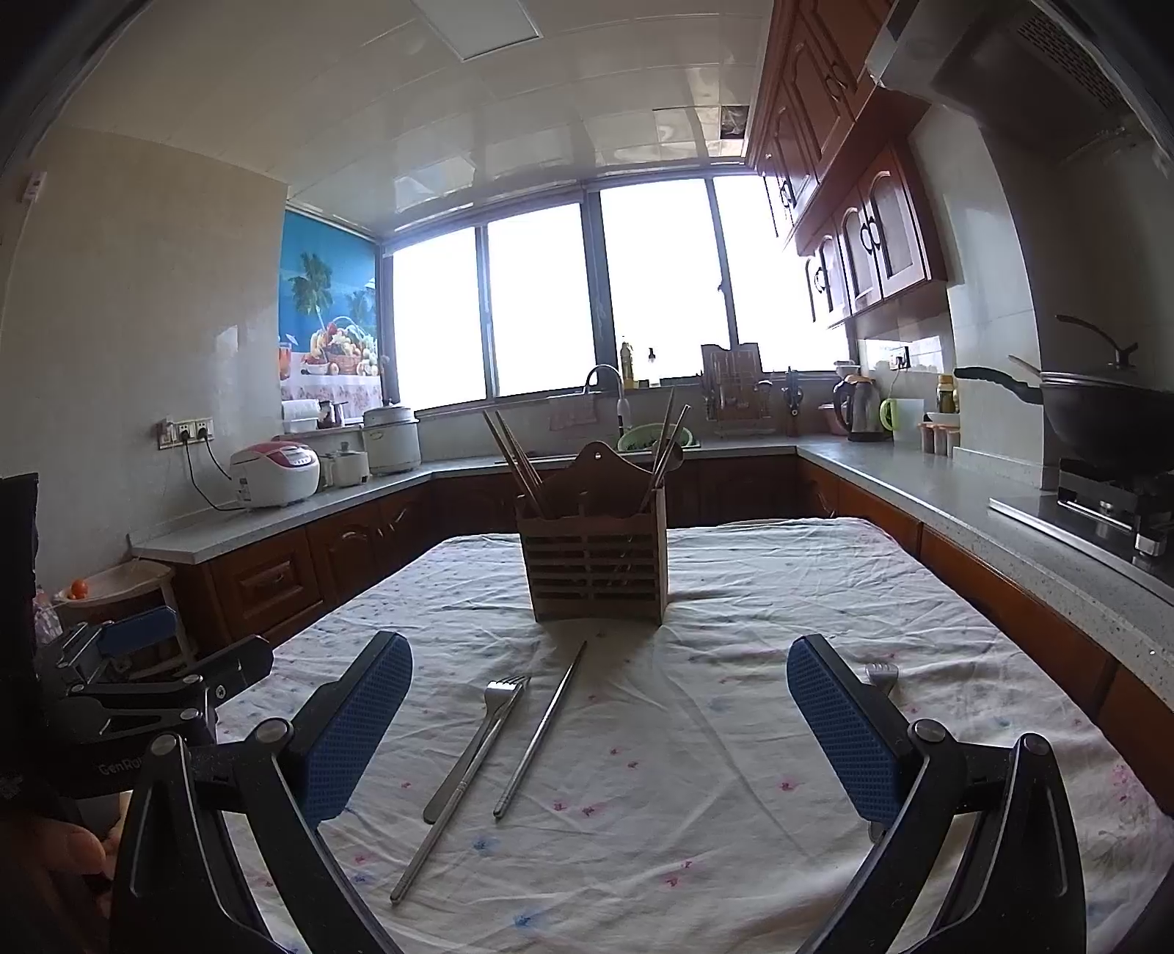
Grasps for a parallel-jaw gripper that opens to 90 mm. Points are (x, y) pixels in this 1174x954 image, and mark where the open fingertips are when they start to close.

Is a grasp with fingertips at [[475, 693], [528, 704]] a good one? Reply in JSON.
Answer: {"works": true}

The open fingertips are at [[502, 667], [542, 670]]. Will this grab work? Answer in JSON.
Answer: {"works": false, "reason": "misses"}

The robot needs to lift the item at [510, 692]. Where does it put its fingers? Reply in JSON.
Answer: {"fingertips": [[475, 696], [523, 705]]}

